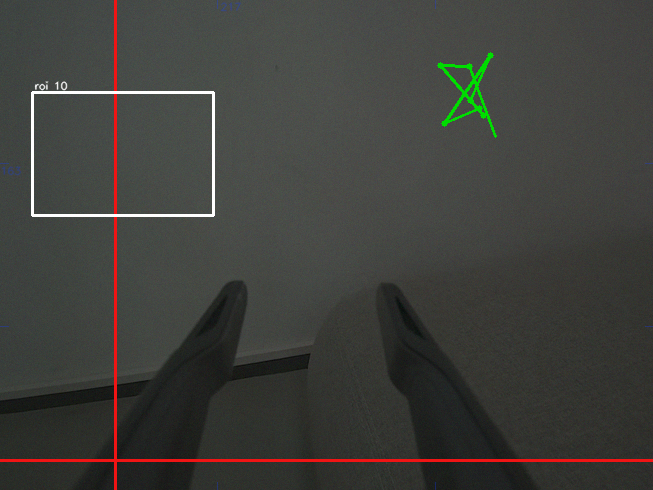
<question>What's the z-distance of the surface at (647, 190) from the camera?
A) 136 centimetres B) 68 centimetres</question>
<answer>B</answer>
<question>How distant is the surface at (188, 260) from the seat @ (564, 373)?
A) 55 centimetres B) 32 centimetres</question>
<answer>A</answer>
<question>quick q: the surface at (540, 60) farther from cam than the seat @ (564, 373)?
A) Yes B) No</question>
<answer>A</answer>
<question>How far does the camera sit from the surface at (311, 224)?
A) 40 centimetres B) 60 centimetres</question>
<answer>B</answer>
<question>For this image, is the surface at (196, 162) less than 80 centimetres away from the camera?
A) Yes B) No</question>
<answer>A</answer>
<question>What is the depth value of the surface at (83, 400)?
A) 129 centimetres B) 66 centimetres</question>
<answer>B</answer>
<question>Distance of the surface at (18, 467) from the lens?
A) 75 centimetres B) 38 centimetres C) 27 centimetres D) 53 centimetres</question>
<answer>D</answer>
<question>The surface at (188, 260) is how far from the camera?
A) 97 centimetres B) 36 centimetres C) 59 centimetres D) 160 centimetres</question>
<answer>C</answer>
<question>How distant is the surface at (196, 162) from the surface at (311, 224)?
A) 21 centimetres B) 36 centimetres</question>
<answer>A</answer>
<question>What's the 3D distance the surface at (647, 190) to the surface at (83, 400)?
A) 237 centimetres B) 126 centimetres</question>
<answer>B</answer>
